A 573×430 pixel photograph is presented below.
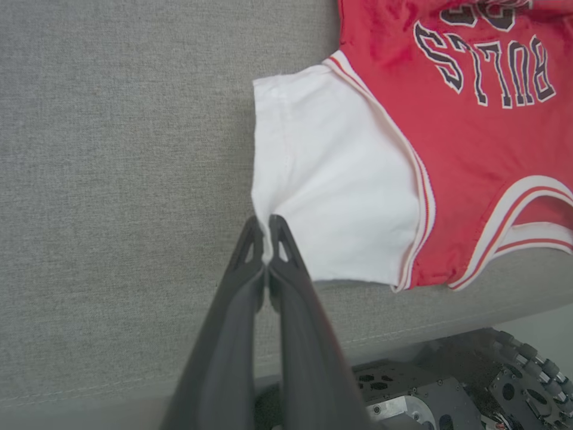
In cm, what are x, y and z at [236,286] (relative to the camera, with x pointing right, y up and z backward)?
(-1.3, -1.8, -7.3)

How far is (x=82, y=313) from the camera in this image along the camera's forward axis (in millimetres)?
158

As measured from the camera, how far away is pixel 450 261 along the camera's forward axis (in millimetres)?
227

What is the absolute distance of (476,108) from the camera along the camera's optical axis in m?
0.244

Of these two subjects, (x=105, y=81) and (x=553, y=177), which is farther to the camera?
(x=553, y=177)

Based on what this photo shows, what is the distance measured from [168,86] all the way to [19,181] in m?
0.104

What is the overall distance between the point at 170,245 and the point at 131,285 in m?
0.033

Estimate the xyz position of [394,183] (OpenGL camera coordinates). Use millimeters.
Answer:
(63, 19, -177)

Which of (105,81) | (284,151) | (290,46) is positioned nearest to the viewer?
(284,151)

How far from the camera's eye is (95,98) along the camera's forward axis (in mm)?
163

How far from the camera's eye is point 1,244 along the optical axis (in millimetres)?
145

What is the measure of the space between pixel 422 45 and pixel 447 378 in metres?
0.420

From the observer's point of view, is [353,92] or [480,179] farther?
[480,179]

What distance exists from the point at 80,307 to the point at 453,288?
255 mm

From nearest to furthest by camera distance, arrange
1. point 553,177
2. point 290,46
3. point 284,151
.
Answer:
1. point 284,151
2. point 290,46
3. point 553,177

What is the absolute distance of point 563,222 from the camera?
27.1 cm

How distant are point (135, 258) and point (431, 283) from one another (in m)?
0.204

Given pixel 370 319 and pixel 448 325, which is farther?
pixel 448 325

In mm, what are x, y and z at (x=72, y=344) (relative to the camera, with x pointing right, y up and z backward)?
(-125, -77, -157)

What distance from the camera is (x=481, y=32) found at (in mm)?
253

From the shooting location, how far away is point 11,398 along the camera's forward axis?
14.8 centimetres

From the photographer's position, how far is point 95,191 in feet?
0.526

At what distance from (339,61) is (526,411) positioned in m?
0.492
